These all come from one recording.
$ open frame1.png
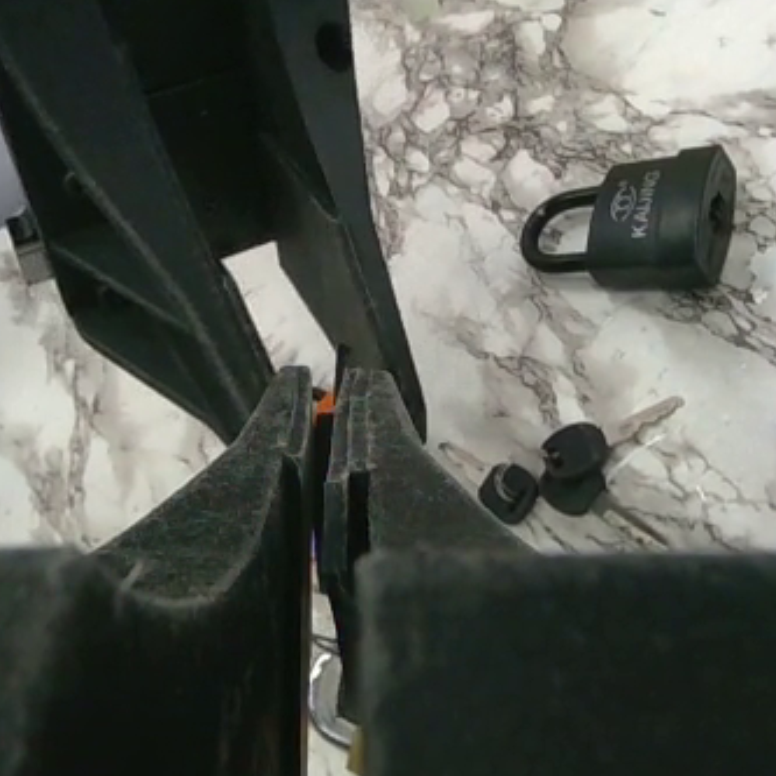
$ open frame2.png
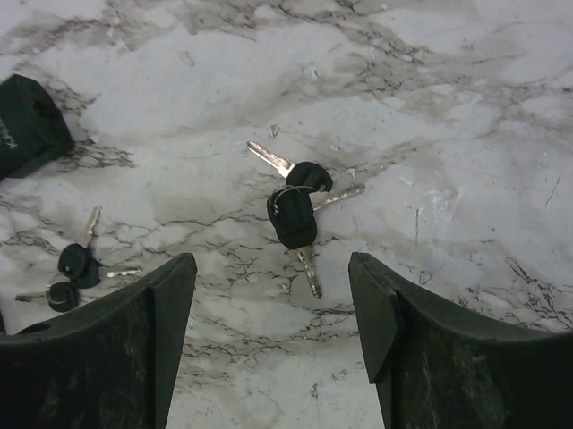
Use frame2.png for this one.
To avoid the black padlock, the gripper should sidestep right.
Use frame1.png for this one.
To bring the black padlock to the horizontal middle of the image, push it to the left.
